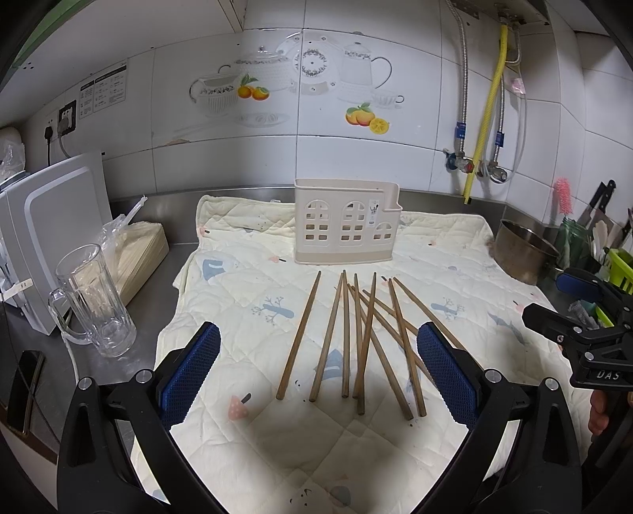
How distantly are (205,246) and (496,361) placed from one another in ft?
1.757

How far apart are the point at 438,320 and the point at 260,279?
0.285 m

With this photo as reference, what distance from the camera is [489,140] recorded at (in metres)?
0.467

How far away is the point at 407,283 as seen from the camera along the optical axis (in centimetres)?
39.9

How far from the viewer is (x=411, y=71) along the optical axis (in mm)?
402

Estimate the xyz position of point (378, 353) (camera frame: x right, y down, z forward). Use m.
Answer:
(0.071, 0.117, 0.269)

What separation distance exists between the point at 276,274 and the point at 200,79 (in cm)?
43.1

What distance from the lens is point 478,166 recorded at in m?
0.530

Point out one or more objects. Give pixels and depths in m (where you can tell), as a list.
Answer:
- quilted cream cloth [257, 297]: 0.350 m
- empty beige utensil holder [346, 222]: 0.406 m
- glass mug [95, 301]
- steel pot [522, 251]: 0.385 m

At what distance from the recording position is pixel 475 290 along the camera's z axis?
0.382m

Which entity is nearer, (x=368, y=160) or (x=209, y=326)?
(x=209, y=326)

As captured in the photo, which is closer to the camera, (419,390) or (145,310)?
(419,390)

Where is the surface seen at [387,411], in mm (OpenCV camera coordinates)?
(69, 157, 202)

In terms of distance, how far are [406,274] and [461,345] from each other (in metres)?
0.180

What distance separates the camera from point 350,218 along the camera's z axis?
1.321 ft

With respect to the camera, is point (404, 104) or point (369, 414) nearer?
point (369, 414)

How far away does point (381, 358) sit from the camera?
0.262 meters

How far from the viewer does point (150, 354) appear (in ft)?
0.782
